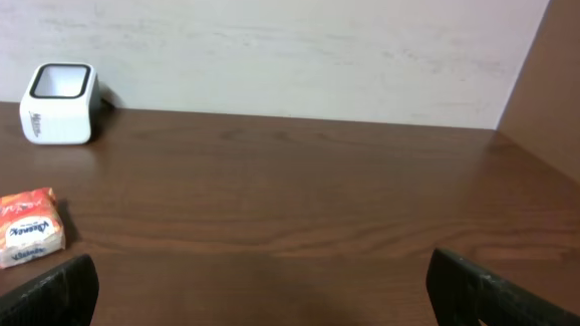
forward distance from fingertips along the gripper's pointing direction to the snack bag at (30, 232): 0.157m
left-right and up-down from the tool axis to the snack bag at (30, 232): Left 0.197m / down 0.099m
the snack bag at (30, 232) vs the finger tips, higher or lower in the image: Higher
